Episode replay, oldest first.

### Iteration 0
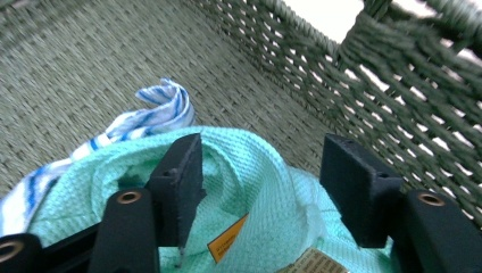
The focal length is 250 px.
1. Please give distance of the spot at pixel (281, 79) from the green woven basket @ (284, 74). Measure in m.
0.009
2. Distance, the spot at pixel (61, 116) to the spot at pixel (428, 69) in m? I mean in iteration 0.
0.225

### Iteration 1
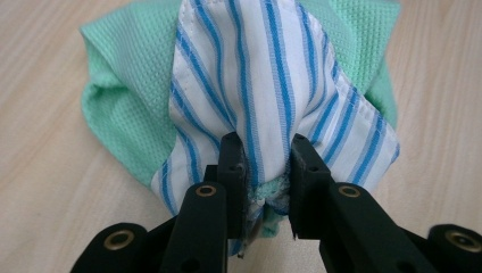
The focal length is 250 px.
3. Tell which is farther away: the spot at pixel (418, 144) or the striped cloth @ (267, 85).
spot at pixel (418, 144)
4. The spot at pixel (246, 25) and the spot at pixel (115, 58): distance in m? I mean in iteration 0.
0.109
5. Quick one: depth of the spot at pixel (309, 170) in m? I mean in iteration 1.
0.076
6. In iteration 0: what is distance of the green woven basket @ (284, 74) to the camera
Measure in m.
0.180
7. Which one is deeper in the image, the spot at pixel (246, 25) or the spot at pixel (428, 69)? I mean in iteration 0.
spot at pixel (246, 25)
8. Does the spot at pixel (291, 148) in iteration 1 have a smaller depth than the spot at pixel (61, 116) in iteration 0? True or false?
True.
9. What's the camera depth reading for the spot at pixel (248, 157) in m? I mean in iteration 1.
0.089
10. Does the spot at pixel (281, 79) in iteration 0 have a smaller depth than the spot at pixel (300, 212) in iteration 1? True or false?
False.
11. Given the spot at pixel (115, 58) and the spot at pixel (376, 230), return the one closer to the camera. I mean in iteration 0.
spot at pixel (376, 230)
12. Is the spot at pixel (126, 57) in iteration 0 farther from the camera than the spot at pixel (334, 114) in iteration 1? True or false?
True.
